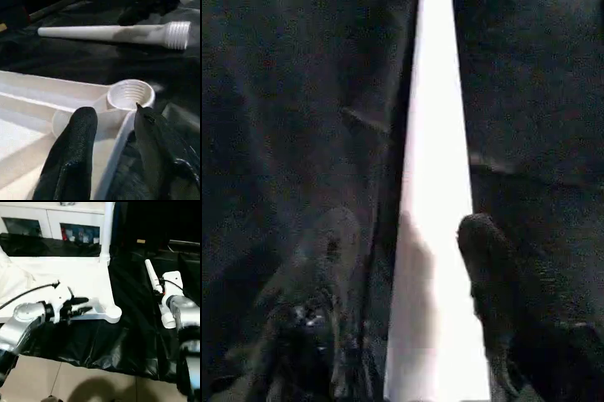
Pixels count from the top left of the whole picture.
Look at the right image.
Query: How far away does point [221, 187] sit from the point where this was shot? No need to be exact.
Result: Close to 16cm.
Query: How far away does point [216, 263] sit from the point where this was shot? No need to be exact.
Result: Close to 14cm.
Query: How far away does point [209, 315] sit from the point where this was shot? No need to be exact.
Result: Close to 13cm.
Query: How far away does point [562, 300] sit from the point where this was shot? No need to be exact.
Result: Close to 7cm.
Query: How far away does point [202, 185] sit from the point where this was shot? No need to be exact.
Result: Close to 16cm.
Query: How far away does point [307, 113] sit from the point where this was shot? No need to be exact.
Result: Close to 19cm.
